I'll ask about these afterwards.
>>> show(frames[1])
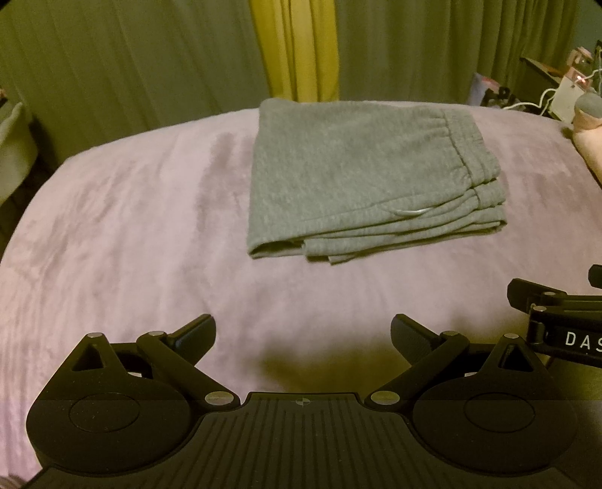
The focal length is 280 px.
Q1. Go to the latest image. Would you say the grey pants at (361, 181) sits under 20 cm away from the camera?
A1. No.

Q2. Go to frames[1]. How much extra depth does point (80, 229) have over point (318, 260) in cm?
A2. 6.0 cm.

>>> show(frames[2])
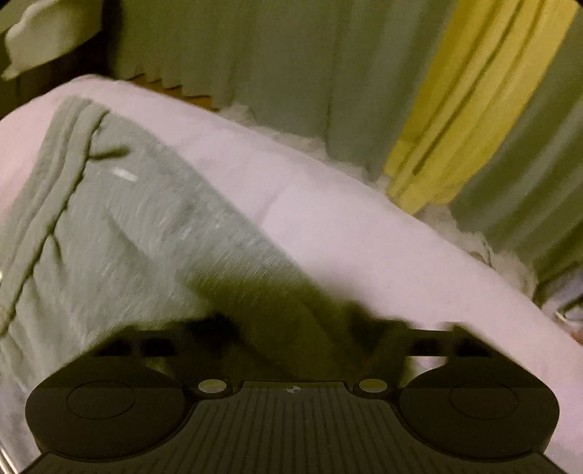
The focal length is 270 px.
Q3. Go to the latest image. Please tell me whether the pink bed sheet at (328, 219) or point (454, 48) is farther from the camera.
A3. Point (454, 48).

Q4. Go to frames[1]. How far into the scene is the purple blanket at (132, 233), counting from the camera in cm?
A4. 37.1 cm.

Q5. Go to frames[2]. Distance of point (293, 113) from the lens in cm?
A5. 86.7 cm.

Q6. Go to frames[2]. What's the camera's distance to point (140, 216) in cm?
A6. 14.6 cm.

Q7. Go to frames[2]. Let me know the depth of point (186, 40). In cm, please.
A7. 71.9 cm.

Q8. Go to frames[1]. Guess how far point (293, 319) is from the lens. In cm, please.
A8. 28.4 cm.

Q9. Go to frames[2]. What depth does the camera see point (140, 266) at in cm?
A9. 13.3 cm.

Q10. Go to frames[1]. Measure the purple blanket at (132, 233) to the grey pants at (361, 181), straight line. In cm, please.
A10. 33.2 cm.

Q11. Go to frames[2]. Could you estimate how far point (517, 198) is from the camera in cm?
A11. 73.0 cm.

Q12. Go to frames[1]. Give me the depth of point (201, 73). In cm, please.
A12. 96.2 cm.

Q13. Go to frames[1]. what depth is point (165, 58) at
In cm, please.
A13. 86.1 cm.

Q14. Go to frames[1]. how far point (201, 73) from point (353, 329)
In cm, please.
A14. 119.5 cm.

